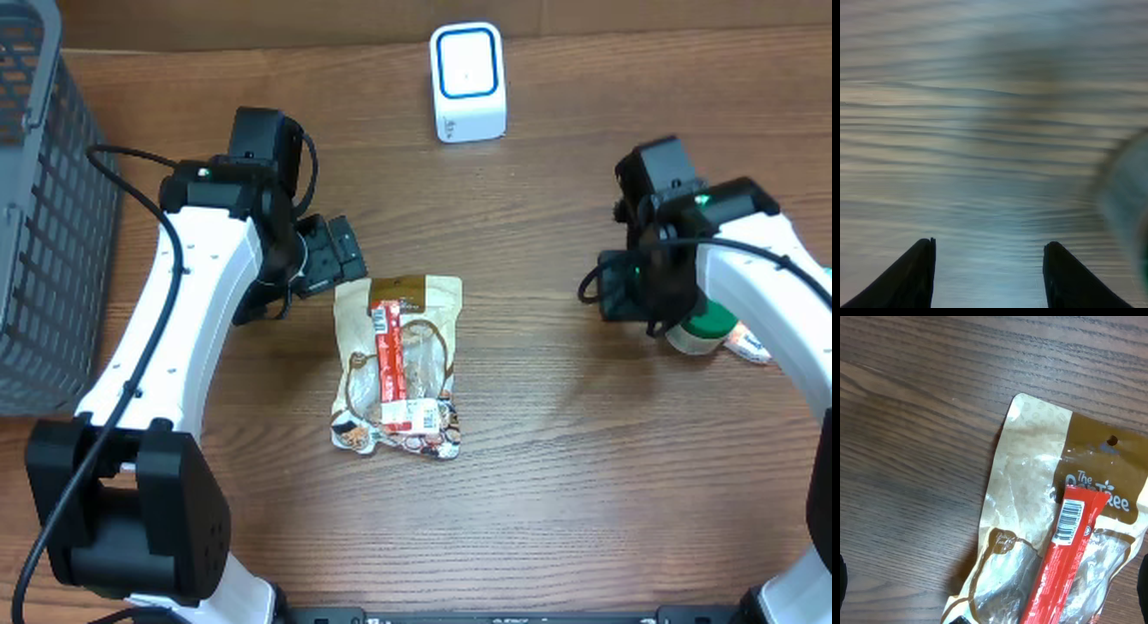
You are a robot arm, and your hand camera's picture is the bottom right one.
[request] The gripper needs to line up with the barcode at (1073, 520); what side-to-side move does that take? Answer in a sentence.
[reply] The sideways correction needed to align the end effector with the barcode at (1073, 520) is 5.8 cm to the right.
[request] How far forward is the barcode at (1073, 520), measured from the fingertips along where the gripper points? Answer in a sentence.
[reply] The forward distance from the fingertips along the gripper's pointing direction to the barcode at (1073, 520) is 8.3 cm.
